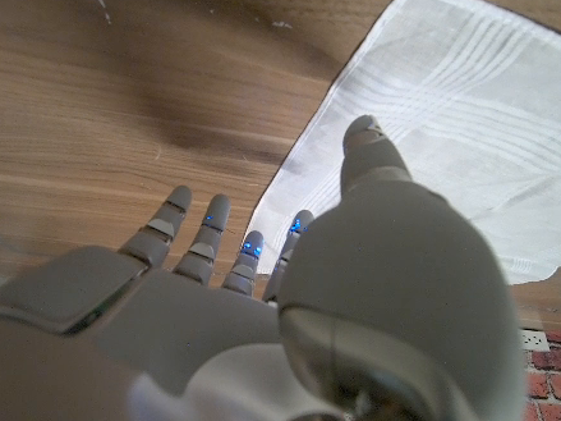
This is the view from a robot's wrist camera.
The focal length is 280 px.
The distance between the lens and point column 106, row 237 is 38 centimeters.
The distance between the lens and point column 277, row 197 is 27 centimeters.
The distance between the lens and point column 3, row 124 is 20 centimeters.
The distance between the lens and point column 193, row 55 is 15 centimeters.
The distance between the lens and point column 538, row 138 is 19 centimeters.
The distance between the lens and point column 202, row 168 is 23 centimeters.
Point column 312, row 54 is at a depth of 15 centimeters.
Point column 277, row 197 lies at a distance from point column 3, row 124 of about 22 centimeters.
